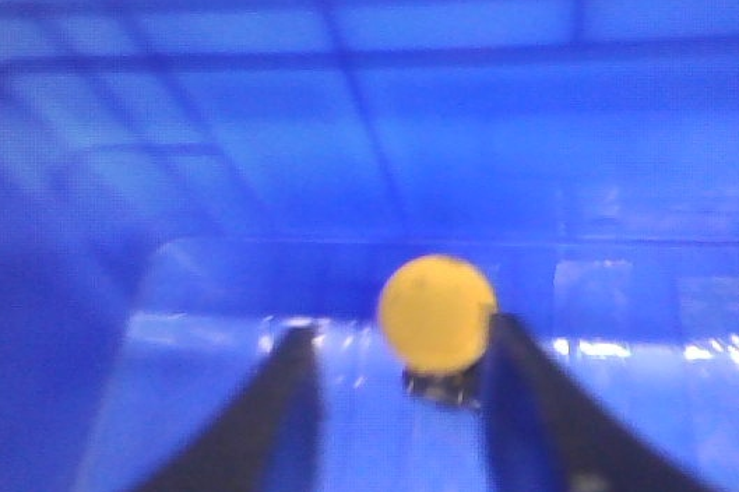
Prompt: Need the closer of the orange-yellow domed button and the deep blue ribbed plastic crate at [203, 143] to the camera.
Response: the orange-yellow domed button

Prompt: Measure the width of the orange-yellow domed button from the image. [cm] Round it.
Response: approx. 4 cm

